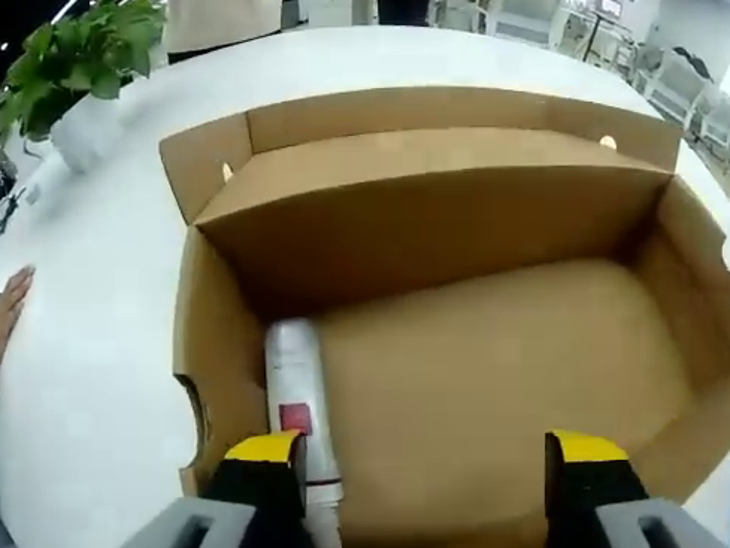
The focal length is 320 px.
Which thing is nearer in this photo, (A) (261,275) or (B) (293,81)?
(A) (261,275)

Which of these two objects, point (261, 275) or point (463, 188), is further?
point (261, 275)

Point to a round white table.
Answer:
(105, 354)

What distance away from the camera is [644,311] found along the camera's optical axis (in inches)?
6.45

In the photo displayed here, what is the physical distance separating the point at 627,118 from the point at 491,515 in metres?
0.296

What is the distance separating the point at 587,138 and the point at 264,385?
1.026ft

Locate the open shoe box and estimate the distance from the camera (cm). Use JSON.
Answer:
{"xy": [521, 368], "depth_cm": 15.6}

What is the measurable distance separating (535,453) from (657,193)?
0.191m

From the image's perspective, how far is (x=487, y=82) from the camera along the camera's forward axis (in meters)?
0.382

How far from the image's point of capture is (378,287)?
18.2cm

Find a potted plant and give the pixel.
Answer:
(79, 63)

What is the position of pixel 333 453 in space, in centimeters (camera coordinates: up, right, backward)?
(-8.8, -1.9, -13.9)

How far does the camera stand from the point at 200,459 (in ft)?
0.266

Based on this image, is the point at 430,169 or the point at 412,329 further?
the point at 412,329

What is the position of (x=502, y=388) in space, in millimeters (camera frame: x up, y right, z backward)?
(-62, 73, -151)

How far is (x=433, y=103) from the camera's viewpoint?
0.238 metres

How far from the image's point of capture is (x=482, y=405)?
147mm

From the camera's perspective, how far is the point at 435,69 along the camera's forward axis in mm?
409

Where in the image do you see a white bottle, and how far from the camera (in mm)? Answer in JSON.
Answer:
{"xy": [297, 412], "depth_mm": 140}

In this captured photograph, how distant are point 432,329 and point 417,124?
0.176 meters

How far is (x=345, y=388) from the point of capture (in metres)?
0.161
